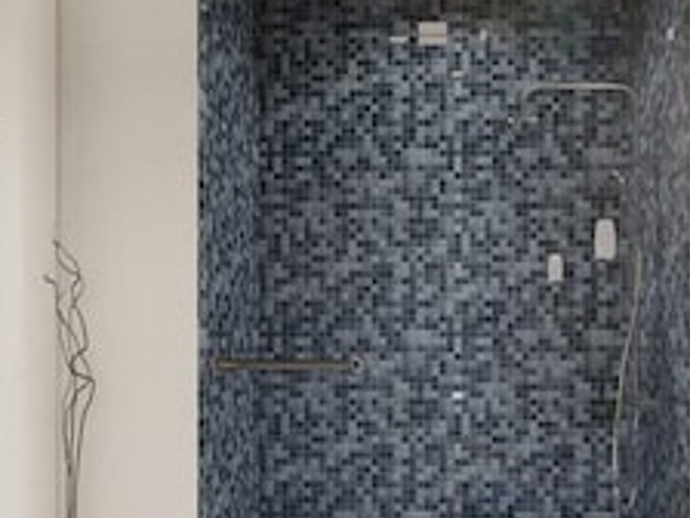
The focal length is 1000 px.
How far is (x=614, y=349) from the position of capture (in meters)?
3.62

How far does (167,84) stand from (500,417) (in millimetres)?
1708

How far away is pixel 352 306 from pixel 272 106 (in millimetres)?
796

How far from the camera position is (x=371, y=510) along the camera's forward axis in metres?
3.66

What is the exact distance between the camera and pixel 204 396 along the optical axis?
2826 millimetres

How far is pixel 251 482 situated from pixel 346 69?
5.07 ft

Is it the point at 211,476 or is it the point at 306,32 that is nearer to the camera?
the point at 211,476

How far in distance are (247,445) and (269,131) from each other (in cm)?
117

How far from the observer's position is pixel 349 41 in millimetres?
3773

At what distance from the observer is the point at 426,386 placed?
12.1 feet

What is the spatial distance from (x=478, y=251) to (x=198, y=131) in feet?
4.18

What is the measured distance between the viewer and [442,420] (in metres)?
3.67

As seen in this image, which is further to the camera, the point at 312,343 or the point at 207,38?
the point at 312,343

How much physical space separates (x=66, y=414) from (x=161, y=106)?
89 centimetres

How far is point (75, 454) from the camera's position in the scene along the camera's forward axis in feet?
9.06

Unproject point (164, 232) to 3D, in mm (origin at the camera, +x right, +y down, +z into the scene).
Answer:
(-489, -65, 2811)

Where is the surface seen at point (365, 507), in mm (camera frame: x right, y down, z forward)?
(79, 931, 3666)

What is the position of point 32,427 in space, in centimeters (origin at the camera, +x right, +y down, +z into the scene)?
(-80, 44, 261)

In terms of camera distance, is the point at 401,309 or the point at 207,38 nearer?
the point at 207,38

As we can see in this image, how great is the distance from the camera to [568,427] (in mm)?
3634

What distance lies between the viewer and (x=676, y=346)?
282cm
